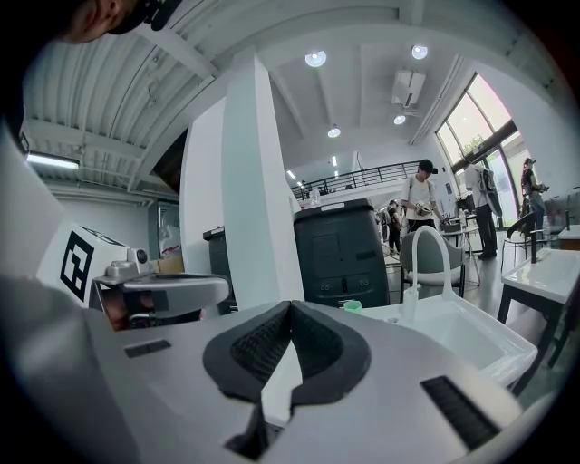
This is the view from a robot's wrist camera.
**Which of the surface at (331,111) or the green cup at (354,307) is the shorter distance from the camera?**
green cup at (354,307)

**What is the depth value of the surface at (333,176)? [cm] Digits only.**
641

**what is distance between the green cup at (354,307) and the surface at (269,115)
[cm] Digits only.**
103

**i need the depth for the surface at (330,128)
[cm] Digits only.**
488

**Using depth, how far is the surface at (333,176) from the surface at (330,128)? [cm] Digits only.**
227

